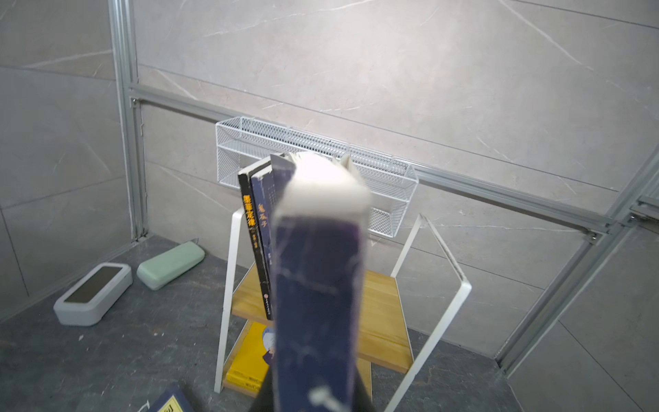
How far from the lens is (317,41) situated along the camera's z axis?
51.5 cm

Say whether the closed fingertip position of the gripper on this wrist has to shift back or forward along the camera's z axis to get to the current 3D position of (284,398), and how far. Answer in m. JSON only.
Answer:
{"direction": "back", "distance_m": 0.036}

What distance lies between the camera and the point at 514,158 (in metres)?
0.509

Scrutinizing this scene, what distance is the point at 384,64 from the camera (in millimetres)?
500

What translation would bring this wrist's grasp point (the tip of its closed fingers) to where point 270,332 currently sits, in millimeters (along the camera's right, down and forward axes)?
(-90, 198, 390)

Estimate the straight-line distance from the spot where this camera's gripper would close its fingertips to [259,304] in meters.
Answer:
0.306

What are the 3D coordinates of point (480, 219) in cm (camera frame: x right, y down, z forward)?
(40.9, 3.2, 56.7)

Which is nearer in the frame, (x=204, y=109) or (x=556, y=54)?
(x=556, y=54)

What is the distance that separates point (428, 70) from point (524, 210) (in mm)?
377

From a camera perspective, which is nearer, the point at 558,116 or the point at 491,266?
the point at 558,116

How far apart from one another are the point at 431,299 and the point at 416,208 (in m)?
0.266

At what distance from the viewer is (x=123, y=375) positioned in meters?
0.426

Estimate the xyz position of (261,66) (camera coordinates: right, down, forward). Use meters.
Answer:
(-0.128, -0.316, 0.559)

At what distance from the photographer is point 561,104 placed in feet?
1.513

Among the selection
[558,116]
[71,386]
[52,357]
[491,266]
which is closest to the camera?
[71,386]

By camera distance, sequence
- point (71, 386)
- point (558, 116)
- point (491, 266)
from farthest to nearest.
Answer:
point (491, 266), point (558, 116), point (71, 386)

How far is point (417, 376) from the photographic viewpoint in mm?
554

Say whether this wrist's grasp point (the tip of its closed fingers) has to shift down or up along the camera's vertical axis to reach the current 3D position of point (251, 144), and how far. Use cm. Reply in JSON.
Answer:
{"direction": "up", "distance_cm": 19.5}

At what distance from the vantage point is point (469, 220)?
57.4cm

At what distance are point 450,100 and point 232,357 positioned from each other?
0.674 meters

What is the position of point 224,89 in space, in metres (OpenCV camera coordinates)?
(-0.233, -0.282, 0.599)

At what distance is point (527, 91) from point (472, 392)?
64.0 cm

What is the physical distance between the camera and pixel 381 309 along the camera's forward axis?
419 mm

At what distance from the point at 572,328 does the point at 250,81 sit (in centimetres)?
93.9

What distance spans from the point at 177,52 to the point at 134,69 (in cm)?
14.7

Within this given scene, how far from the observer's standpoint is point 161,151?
2.308ft
